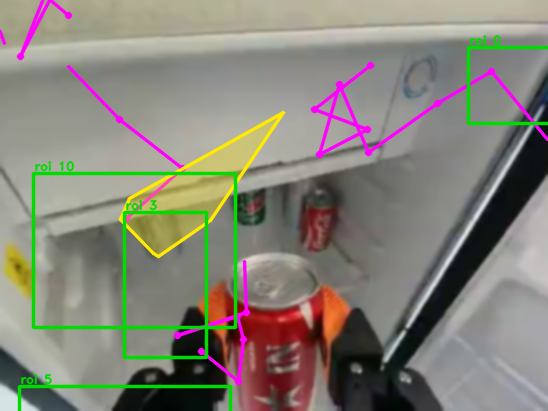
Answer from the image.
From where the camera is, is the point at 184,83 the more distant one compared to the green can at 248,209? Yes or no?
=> no
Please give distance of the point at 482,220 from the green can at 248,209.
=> 38.0cm
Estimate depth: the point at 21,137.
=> 18.6cm
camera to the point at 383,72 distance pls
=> 28.8cm
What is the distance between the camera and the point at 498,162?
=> 29.9cm
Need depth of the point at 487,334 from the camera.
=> 29.0cm
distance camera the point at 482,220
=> 32.1cm
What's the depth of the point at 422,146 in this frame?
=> 35.6cm
